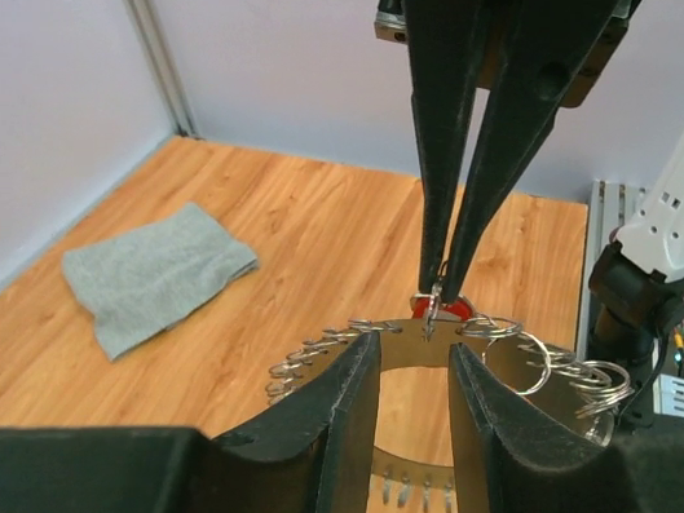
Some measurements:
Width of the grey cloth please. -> 0.193 m.
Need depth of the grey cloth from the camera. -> 0.621 m.
